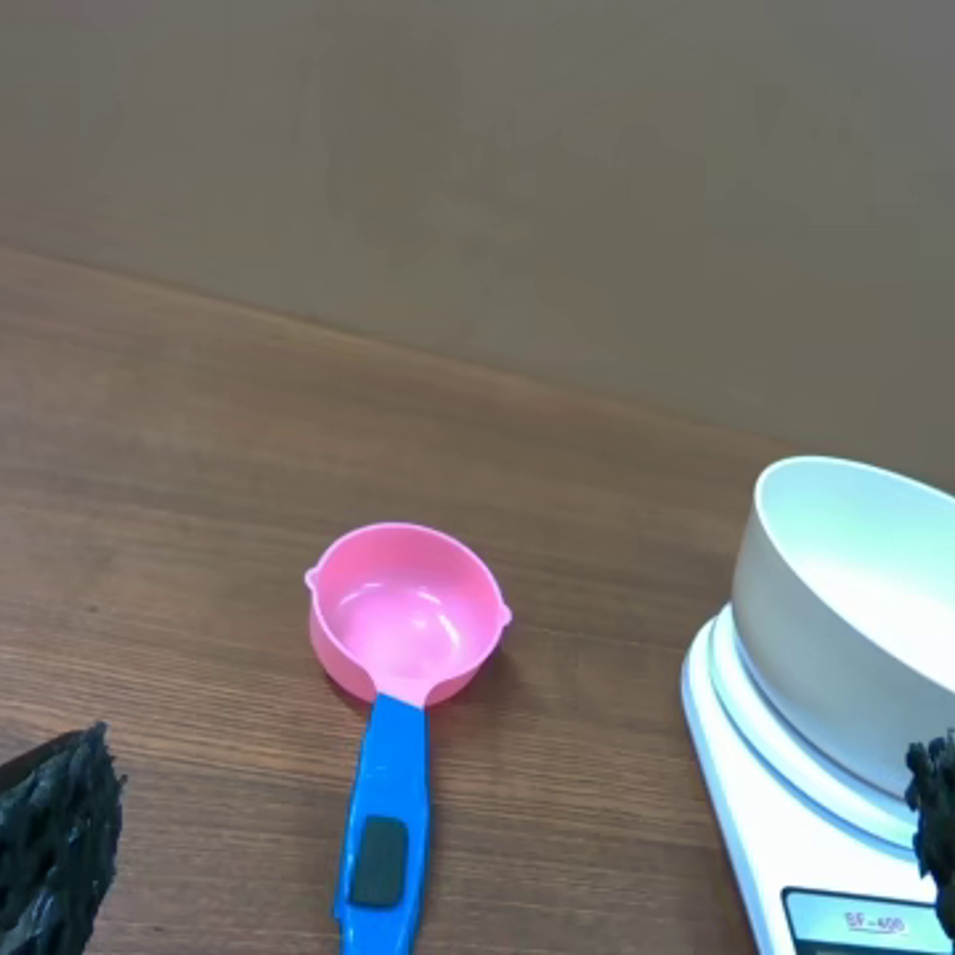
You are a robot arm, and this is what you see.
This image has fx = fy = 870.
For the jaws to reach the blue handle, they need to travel 4 centimetres left, 14 centimetres down and 11 centimetres forward.
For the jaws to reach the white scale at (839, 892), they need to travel 10 centimetres right, 18 centimetres down and 13 centimetres forward.
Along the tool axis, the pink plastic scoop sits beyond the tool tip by 22 centimetres.
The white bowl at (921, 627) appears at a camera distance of 39 centimetres.
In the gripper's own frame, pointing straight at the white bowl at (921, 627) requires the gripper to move down.
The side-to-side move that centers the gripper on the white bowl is 18 centimetres right.
